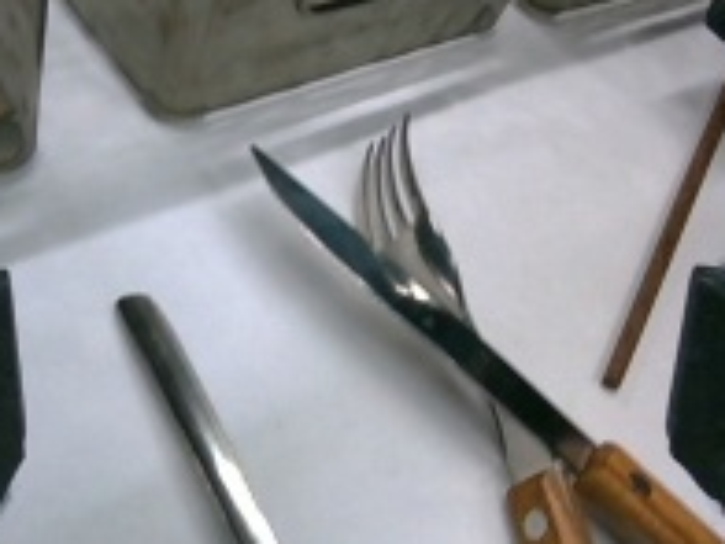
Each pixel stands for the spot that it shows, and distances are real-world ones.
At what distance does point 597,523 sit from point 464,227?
86 mm

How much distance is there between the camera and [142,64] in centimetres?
21.0

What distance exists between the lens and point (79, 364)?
0.545 feet

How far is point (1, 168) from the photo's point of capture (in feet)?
0.611

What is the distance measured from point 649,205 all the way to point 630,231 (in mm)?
17

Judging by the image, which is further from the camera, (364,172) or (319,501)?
(364,172)

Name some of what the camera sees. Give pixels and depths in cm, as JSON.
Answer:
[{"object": "fork", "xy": [405, 205], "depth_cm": 21.4}, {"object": "knife", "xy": [427, 309], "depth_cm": 19.1}, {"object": "spoon handle", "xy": [216, 457], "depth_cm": 16.3}]

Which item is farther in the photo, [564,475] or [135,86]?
[135,86]

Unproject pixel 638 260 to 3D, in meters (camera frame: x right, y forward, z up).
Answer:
(0.082, 0.250, 0.004)

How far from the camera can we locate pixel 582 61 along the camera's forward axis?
1.033 ft

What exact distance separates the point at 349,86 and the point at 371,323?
90 mm

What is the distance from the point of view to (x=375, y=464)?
177 mm

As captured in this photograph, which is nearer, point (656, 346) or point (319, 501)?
point (319, 501)

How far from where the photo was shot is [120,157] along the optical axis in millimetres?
204

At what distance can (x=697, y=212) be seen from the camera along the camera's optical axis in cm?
27.8

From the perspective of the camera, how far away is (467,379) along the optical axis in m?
0.200

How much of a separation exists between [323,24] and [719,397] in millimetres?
163

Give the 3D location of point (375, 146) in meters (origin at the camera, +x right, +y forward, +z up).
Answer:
(0.003, 0.237, 0.037)
